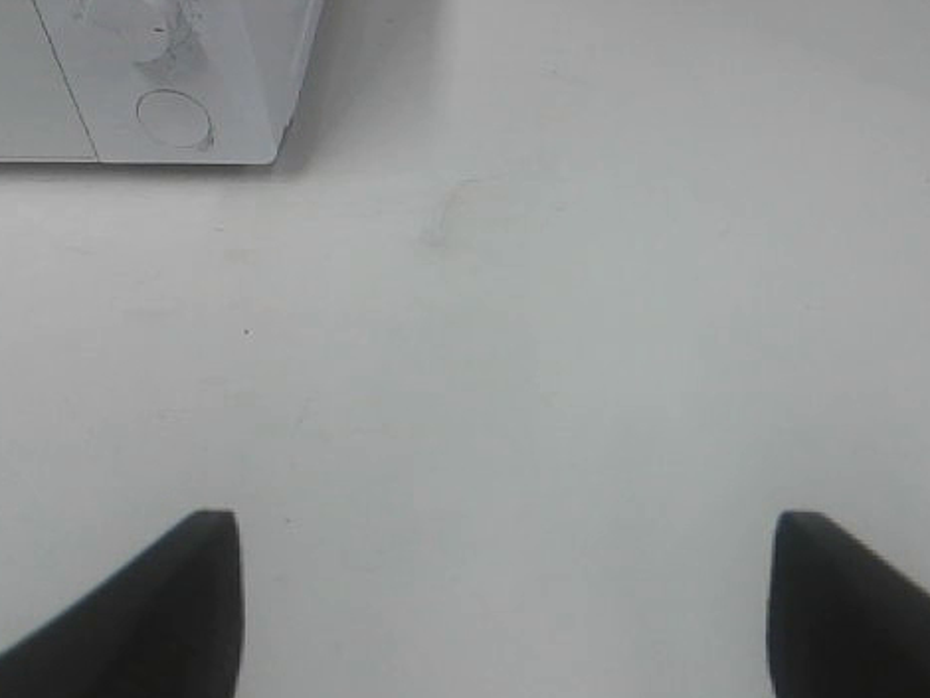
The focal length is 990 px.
[INFO] wrist cam up-down from the tool axis to the round white button at x=133, y=4: up: 1.8 inches
[INFO] the round flush button at x=173, y=117 forward separation from fingertips along the approach axis: 15.7 inches
[INFO] forward gripper travel left to the microwave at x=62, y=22: 14.8 inches
[INFO] left or right from the jaws to the microwave: left
[INFO] gripper approach distance the round white button at x=133, y=4: 13.9 inches
